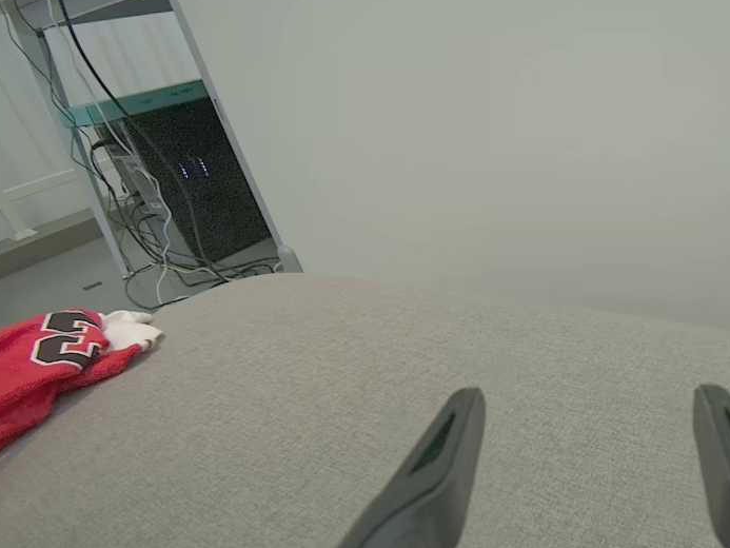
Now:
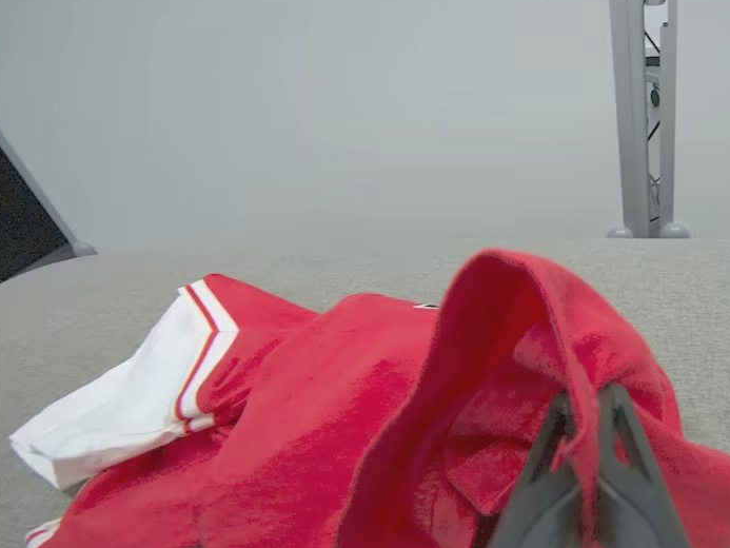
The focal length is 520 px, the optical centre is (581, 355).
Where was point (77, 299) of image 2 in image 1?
[273, 329]
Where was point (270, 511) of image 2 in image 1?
out of view
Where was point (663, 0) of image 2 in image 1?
out of view
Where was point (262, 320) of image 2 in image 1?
hidden
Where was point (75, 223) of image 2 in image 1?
[281, 226]
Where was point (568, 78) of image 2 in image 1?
out of view
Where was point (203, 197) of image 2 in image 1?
[395, 220]
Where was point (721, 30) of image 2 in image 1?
out of view
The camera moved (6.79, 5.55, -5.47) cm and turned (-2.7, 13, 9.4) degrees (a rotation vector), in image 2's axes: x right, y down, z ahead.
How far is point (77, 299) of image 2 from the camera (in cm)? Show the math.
Match in image 1: (273, 329)
Lens distortion: too large to triangulate
Depth by eye ≈ 41.7 cm
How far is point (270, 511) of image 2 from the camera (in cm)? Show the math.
Match in image 1: out of view, so can't triangulate
Depth by eye ≈ 18.1 cm
